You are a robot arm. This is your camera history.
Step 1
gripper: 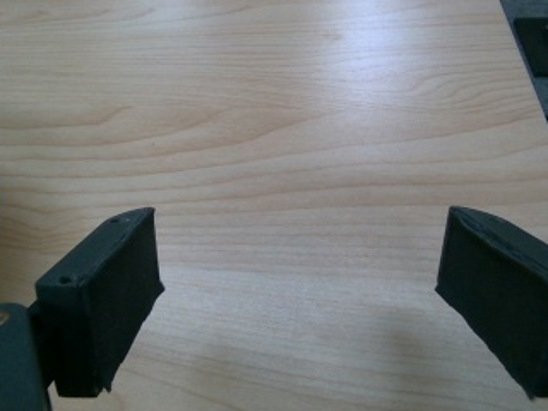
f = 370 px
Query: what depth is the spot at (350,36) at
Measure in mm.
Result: 212
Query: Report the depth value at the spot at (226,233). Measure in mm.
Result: 147
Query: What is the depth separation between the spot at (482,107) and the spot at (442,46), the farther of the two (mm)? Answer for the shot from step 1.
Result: 27
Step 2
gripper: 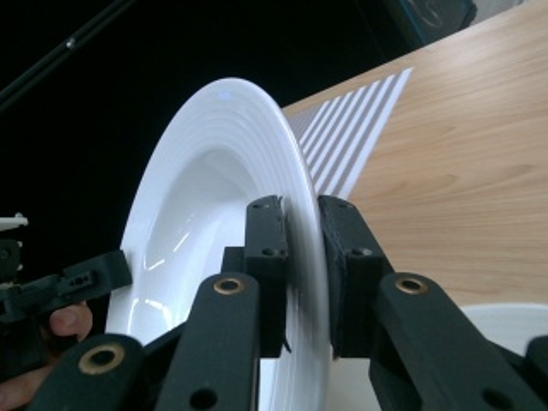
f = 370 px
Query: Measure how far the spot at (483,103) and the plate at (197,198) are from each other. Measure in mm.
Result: 261
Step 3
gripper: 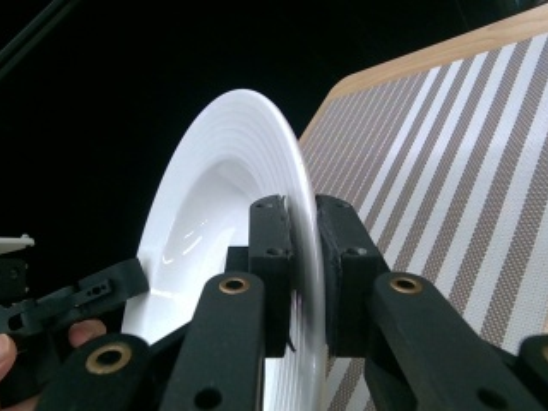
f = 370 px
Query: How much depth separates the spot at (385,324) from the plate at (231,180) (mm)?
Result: 124
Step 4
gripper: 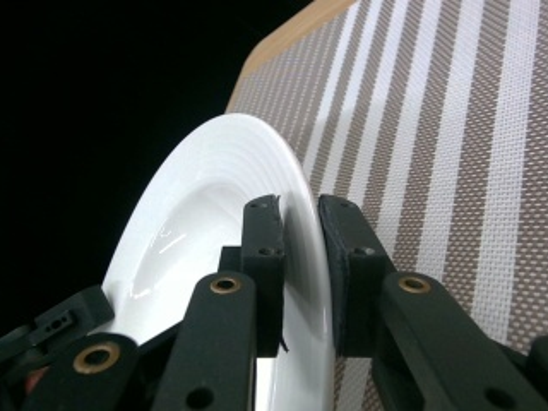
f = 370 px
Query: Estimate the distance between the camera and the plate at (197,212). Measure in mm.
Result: 199
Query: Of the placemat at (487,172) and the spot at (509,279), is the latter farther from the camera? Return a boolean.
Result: false
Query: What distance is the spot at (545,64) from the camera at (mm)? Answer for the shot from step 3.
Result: 276
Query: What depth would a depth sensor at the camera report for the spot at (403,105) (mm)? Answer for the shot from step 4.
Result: 185
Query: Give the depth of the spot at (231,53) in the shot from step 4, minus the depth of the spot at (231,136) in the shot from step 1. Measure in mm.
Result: 934
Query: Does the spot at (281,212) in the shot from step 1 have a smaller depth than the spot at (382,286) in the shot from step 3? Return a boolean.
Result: false
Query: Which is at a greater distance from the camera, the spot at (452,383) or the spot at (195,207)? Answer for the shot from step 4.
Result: spot at (195,207)
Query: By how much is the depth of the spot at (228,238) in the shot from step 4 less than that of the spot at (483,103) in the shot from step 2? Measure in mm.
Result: 134
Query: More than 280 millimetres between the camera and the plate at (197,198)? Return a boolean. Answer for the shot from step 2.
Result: false
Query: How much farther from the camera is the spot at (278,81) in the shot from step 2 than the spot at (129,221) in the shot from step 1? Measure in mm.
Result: 1404
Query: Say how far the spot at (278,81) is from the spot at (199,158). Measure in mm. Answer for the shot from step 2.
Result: 1378
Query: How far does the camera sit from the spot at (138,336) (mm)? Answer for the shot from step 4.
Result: 209
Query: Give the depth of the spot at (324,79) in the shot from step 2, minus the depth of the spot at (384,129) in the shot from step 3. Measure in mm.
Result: 1202
